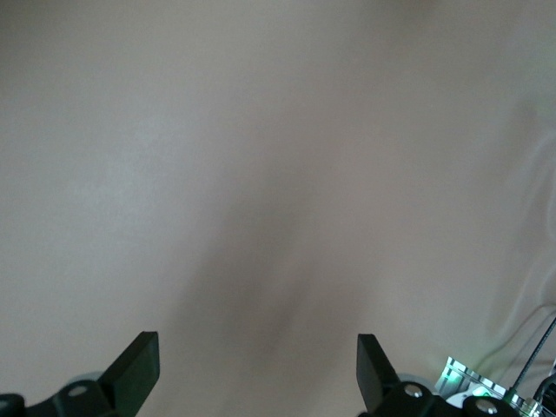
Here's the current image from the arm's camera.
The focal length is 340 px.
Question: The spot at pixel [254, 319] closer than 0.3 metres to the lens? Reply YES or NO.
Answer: NO

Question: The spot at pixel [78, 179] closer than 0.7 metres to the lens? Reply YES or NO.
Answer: YES

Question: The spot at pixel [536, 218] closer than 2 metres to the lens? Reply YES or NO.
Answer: YES

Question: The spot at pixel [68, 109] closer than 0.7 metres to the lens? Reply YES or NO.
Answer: YES

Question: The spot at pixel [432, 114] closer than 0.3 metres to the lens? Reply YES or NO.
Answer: NO

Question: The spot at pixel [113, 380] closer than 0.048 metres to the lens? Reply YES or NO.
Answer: NO

